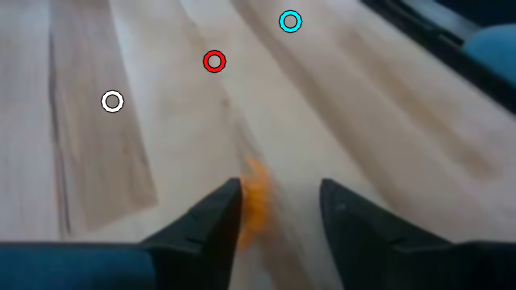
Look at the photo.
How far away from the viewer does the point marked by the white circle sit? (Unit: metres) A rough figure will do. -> About 0.14 meters.
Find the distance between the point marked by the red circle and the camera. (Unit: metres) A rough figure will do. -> About 0.16 meters.
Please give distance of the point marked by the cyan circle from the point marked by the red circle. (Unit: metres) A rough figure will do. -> About 0.07 meters.
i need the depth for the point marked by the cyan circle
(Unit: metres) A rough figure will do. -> About 0.19 meters.
